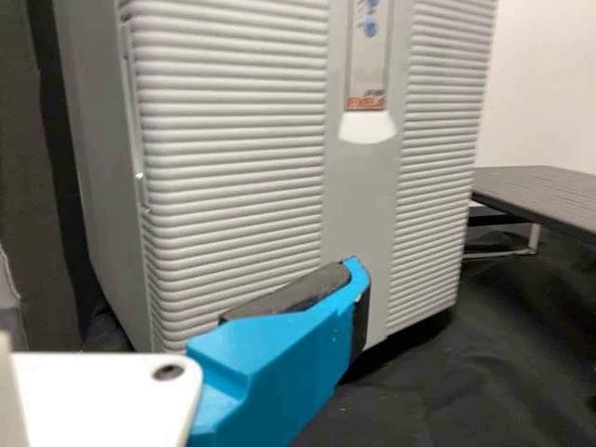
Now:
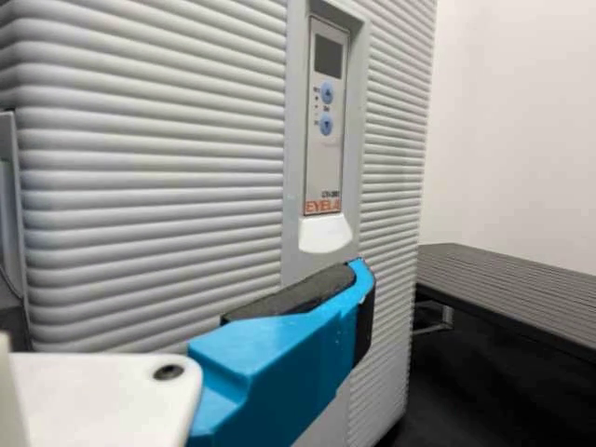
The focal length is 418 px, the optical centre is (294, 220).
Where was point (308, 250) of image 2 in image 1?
[350, 141]
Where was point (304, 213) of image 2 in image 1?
[345, 108]
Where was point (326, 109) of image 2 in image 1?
[370, 12]
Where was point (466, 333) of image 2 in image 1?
[550, 258]
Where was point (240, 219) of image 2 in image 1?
[286, 106]
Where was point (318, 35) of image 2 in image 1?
out of view
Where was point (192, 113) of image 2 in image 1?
[244, 16]
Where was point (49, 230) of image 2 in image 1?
[146, 102]
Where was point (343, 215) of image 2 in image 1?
[386, 112]
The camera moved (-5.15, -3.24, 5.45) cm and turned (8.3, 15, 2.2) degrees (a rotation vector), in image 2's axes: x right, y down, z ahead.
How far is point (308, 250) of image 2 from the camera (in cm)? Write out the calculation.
Same point in image 1: (350, 141)
Lens distortion: small
Corrected for the turn = (350, 141) rotated by (-8.3, -15, -2.2) degrees = (238, 203)
Parallax in x = 238 − 308 = -70 px
Pixels from centre = 238 − 294 = -56 px
Depth = (focal length × move right − pixels from centre × move ahead) / parallax = (418 × (-5.15) − (-56) × 5.45) / (-70) = (-2152.7 − (-305.2)) / (-70) = -1847.5 / (-70) = 26.4 cm
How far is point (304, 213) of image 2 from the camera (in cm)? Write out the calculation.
Same point in image 1: (345, 108)
Lens distortion: small
Corrected for the turn = (345, 108) rotated by (-8.3, -15, -2.2) degrees = (232, 171)
Parallax in x = 232 − 304 = -72 px
Pixels from centre = 232 − 294 = -62 px
Depth = (focal length × move right − pixels from centre × move ahead) / parallax = (418 × (-5.15) − (-62) × 5.45) / (-72) = (-2152.7 − (-337.9)) / (-72) = -1814.8 / (-72) = 25.2 cm
